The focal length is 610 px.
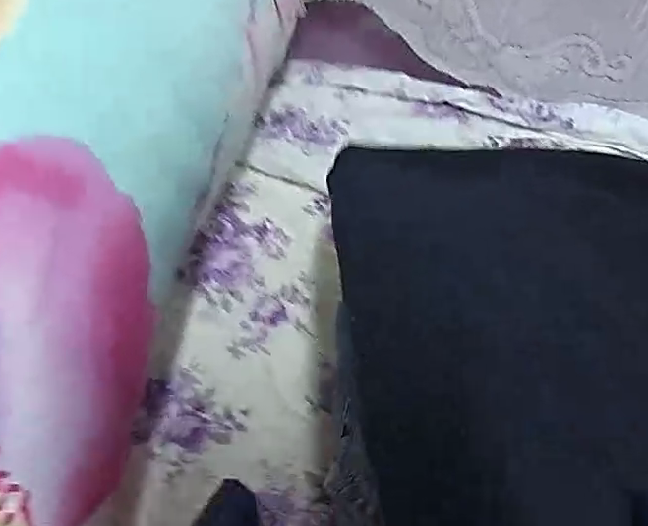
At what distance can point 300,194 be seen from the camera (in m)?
0.362

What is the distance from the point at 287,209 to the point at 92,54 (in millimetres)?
161

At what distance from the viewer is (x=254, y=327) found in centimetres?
31.1

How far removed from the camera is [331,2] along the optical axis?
0.398 meters

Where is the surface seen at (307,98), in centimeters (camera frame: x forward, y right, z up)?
(40.5, -1.4, 11.2)

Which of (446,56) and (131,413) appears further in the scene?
(446,56)

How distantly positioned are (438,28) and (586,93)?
0.380 ft

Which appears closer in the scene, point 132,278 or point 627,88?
point 132,278

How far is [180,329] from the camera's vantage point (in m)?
0.297

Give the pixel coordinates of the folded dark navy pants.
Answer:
(637,396)

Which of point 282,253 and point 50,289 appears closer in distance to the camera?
point 50,289

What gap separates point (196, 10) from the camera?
0.270 meters

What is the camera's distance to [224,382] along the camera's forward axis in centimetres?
28.7

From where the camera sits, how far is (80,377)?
177 mm

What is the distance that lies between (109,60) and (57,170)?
0.196 ft

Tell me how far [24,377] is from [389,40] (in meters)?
0.343

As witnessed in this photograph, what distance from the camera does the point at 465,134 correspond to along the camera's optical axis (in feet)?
1.286

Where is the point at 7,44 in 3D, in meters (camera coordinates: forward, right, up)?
(0.207, -0.130, 0.088)
